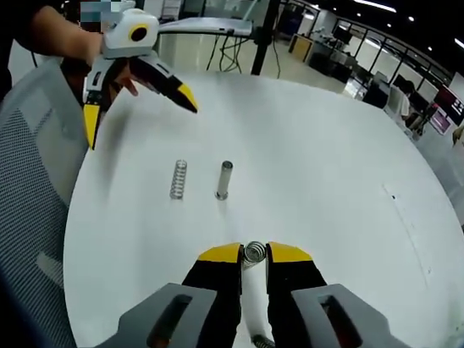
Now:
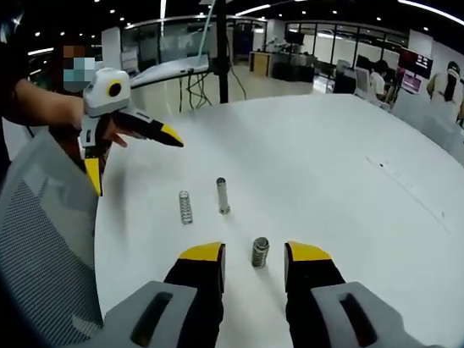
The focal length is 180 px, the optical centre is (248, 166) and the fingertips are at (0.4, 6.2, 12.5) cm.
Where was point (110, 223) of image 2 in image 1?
[96, 170]
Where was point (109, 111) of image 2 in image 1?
[127, 55]
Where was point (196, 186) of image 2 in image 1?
[198, 159]
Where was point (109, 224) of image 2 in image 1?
[95, 171]
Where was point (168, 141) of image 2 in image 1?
[183, 103]
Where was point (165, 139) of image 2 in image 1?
[180, 99]
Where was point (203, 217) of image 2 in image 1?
[196, 196]
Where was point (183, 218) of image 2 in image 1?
[173, 192]
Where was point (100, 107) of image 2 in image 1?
[118, 49]
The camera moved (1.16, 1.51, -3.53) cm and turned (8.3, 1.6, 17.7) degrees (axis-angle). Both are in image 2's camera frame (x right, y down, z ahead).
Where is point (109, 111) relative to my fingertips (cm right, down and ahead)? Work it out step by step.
Same point in image 1: (127, 55)
Lens distortion: too large to triangulate
Estimated depth ≈ 19.9 cm
Right of the camera ≈ -20.8 cm
Down from the camera ≈ -8.3 cm
Offset = (right, down, depth) - fingertips = (-20.8, -8.3, 19.9) - (0.4, 6.2, 12.5) = (-21.2, -14.5, 7.4) cm
Would closing now pinch that exact spot? no
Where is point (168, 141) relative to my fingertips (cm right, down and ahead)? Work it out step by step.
Same point in image 1: (183, 103)
Lens distortion: too large to triangulate
Estimated depth ≈ 27.8 cm
Right of the camera ≈ -13.4 cm
Down from the camera ≈ -4.2 cm
Offset = (right, down, depth) - fingertips = (-13.4, -4.2, 27.8) - (0.4, 6.2, 12.5) = (-13.8, -10.4, 15.3) cm
Would closing now pinch that exact spot? no
